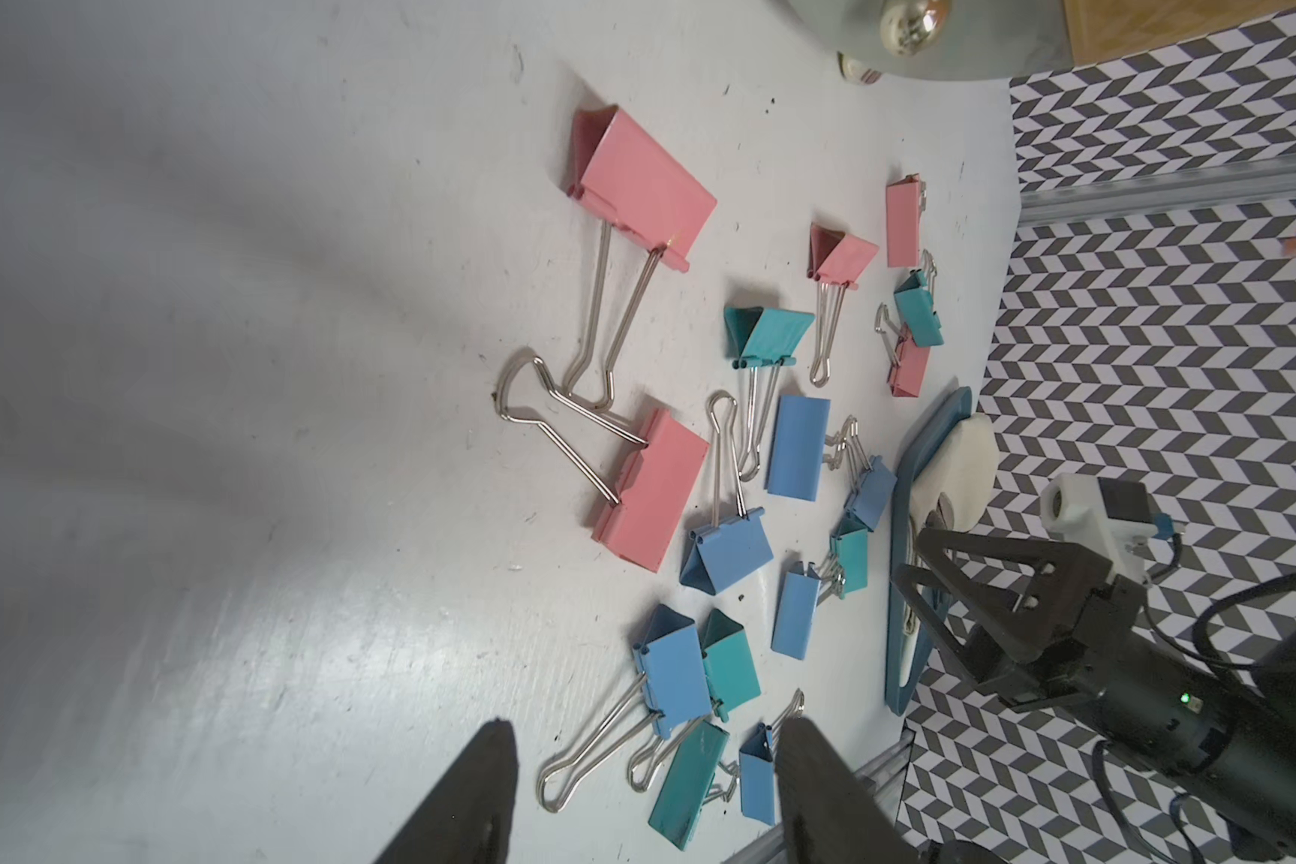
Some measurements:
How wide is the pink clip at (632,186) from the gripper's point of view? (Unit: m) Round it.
0.03 m or so.
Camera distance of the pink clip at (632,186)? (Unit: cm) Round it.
I'd estimate 16 cm.
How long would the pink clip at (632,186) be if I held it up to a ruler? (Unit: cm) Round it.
Probably 5 cm.
